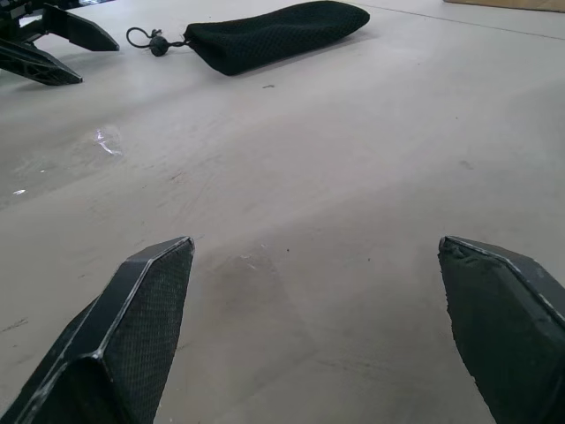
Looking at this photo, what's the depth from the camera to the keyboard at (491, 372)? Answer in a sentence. I'd need a view that shows the keyboard, and this one doesn't.
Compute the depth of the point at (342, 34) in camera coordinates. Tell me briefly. Roughly 0.29 m from the viewpoint.
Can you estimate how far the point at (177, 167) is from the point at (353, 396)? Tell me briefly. Somewhere around 0.14 m.
